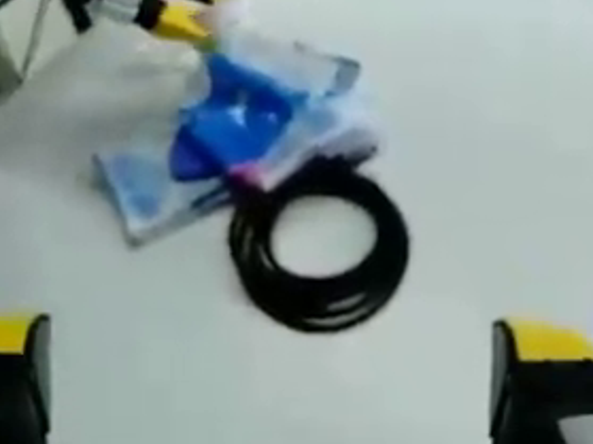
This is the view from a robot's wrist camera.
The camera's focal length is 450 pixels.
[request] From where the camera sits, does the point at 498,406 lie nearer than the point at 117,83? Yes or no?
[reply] Yes
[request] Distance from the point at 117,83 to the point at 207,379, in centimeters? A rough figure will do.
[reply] Roughly 38 centimetres.
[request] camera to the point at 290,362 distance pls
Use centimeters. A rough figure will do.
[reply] 23 centimetres.
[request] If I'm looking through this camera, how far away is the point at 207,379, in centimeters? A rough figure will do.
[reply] It's roughly 23 centimetres from the lens.
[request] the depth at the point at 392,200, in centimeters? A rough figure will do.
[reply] I'd say 27 centimetres.
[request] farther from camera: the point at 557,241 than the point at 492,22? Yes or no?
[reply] No
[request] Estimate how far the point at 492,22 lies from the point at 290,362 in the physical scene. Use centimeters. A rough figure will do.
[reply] About 36 centimetres, straight-line.
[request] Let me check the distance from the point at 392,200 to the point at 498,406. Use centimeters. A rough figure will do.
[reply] About 18 centimetres.
